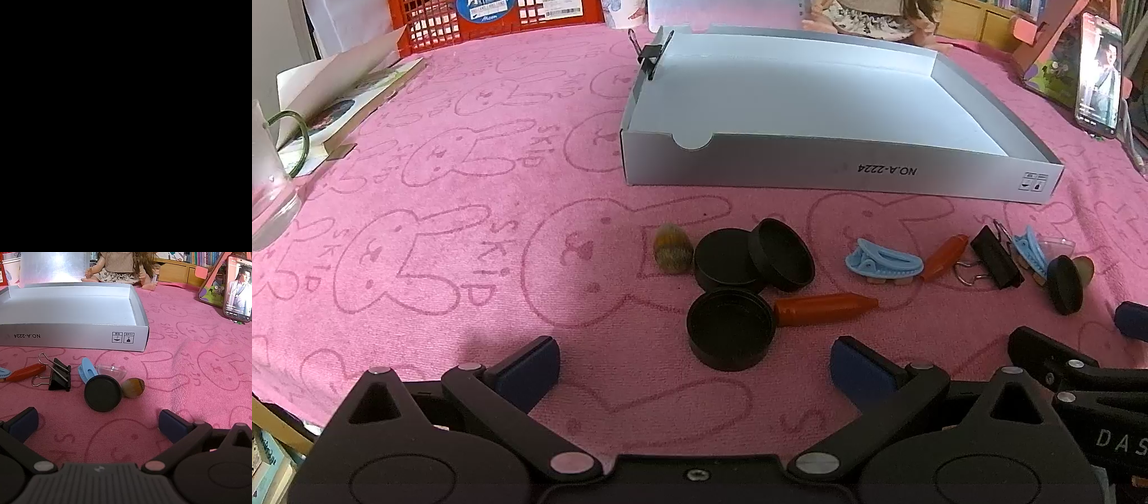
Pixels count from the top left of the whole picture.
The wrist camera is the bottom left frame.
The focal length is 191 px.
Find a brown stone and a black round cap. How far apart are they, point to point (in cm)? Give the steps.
Brown stone: pixel (132, 387), depth ≈ 17.1 cm
Black round cap: pixel (103, 394), depth ≈ 16.5 cm
Difference across the image ≈ 2.7 cm
Depth difference = 17.1 - 16.5 = 0.6 cm
Total distance = sqrt(difference across the image^2 + depth difference^2) = sqrt(2.7^2 + 0.6^2) = 2.8 cm
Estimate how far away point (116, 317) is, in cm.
31.6
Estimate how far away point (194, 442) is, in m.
0.07
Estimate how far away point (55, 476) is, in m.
0.05
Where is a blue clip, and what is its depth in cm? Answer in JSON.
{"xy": [87, 371], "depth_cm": 18.6}
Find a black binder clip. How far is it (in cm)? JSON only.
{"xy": [60, 378], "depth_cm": 18.1}
